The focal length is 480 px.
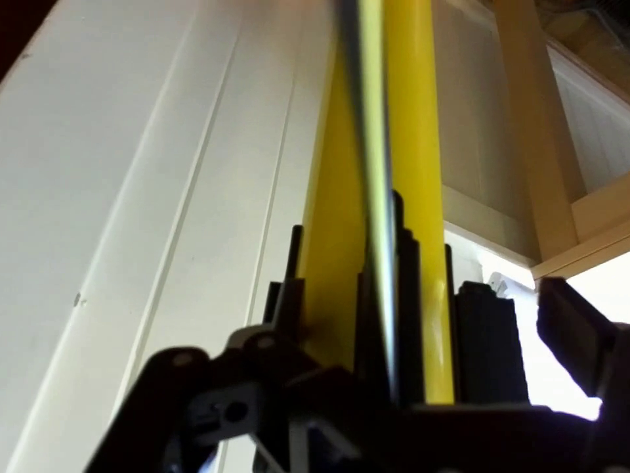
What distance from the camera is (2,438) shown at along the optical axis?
314 mm

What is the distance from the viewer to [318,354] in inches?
5.56

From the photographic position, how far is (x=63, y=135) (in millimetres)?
423

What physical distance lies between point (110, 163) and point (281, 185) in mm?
180

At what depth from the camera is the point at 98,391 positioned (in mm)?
356

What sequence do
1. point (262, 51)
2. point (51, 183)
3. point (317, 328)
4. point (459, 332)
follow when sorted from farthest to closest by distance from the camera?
point (262, 51), point (51, 183), point (459, 332), point (317, 328)

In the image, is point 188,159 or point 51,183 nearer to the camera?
point 51,183

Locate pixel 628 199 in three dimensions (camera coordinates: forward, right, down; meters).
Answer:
(0.495, 0.332, -0.039)

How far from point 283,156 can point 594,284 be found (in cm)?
37.9

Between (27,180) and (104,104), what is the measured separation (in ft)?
0.360

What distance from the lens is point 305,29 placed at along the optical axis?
70.3 centimetres

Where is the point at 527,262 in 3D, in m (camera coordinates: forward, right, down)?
(0.602, 0.272, 0.033)

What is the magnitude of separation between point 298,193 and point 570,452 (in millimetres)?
485

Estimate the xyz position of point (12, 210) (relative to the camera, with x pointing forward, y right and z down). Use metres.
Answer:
(0.374, -0.228, -0.020)

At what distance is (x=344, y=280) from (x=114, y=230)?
1.044 feet

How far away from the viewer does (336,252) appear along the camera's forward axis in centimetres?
15.5

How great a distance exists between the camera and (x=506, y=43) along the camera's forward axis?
33.61 inches

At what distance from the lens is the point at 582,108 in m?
1.020

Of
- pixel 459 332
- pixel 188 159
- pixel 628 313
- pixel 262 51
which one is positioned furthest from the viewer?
pixel 262 51

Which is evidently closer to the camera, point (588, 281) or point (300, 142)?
point (588, 281)

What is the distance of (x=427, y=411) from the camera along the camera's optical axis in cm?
9.4

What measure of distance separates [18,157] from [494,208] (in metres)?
0.590

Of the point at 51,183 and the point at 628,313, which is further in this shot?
the point at 628,313
